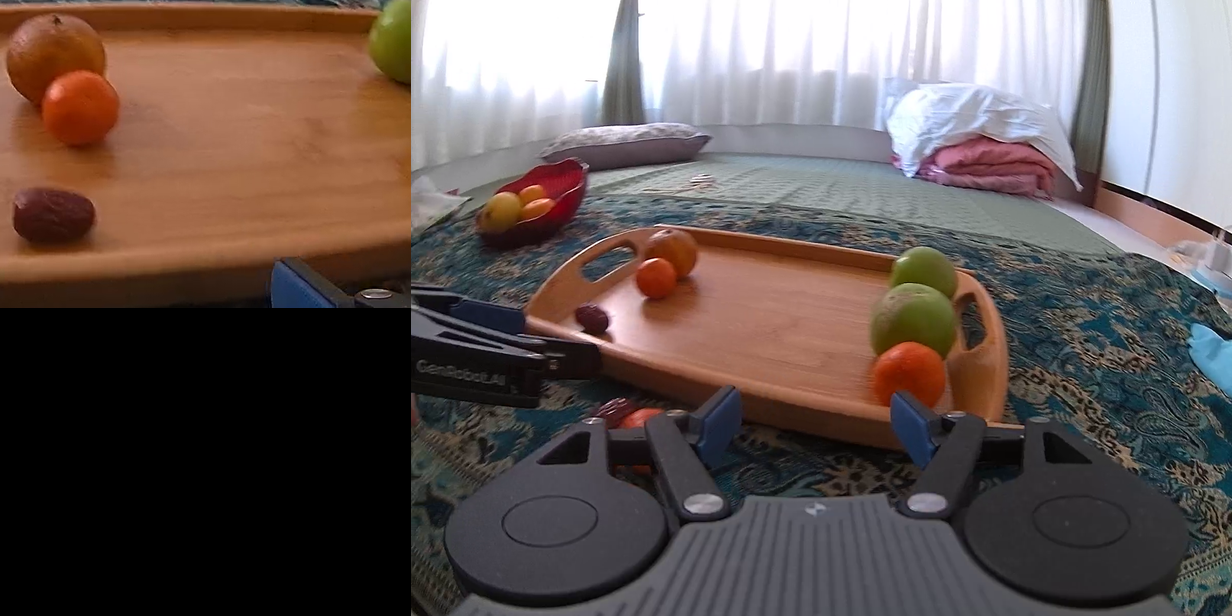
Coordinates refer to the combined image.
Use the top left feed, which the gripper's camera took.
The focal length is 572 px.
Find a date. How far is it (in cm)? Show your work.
Pixel: (53, 215)
Edge pixels: (12, 216), (95, 216)
Size in pixels = 95 − 12 = 83 px
Real size ≈ 3.1 cm
Depth = focal length × real size ÷ size in pixels = 572 × 3.1 ÷ 83 = 21.4 cm
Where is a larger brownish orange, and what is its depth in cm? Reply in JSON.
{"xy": [56, 56], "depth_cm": 27.8}
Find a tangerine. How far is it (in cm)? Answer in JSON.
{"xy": [80, 108], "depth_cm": 25.9}
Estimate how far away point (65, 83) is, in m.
0.263
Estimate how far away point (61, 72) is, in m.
0.278
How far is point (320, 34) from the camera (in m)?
0.414
